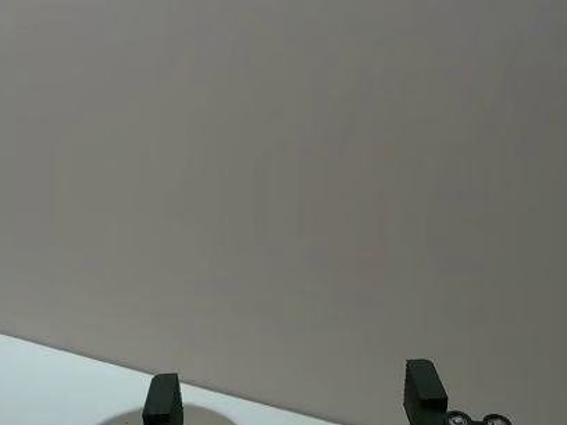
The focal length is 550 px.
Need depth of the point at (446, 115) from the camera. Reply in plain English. The distance from the camera to the point at (446, 115) is 13.8 in.
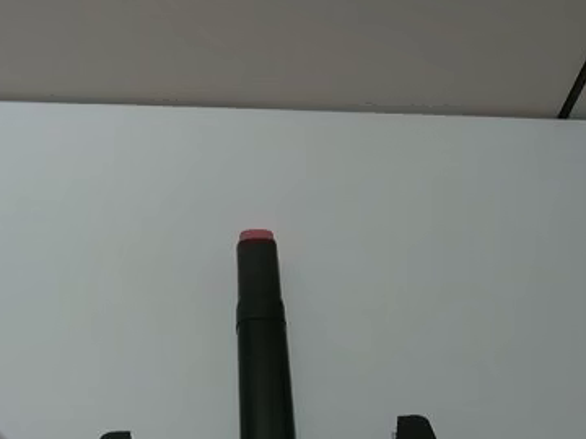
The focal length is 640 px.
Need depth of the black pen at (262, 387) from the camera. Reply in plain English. The distance from the camera to the black pen at (262, 387) is 7.0 in.
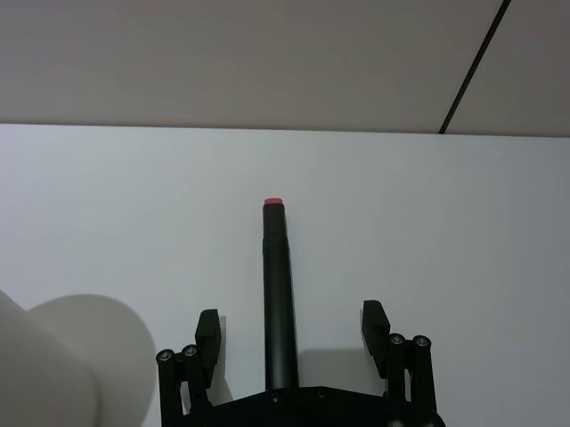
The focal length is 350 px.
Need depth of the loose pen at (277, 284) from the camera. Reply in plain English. The distance from the camera to the loose pen at (277, 284) is 7.2 in.
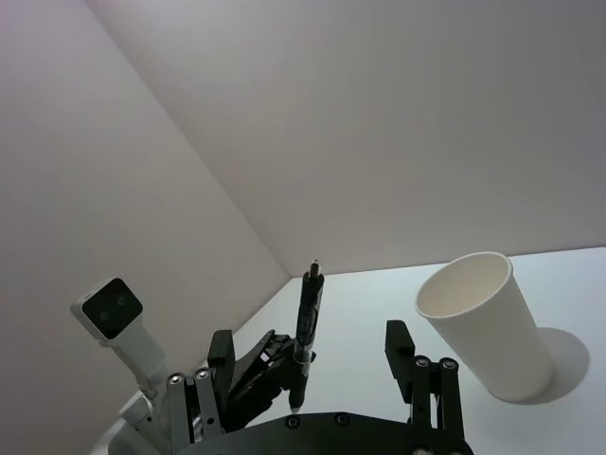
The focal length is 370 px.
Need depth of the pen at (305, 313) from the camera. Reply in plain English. The distance from the camera to the pen at (305, 313) is 8.2 in.
